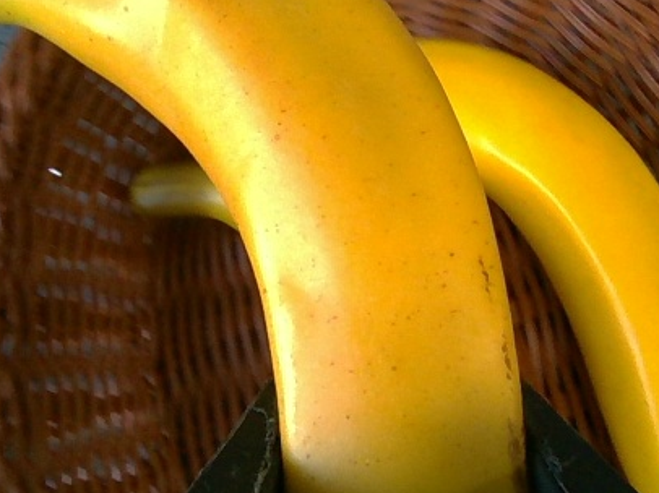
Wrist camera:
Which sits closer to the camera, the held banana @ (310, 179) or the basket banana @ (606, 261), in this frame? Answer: the held banana
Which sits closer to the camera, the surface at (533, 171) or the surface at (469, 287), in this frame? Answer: the surface at (469, 287)
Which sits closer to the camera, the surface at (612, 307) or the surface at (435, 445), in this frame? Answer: the surface at (435, 445)
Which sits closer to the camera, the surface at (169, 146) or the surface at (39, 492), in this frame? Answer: the surface at (39, 492)
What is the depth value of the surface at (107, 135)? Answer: approximately 0.198 metres
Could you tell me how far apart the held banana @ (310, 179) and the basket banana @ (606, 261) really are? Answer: approximately 0.121 metres
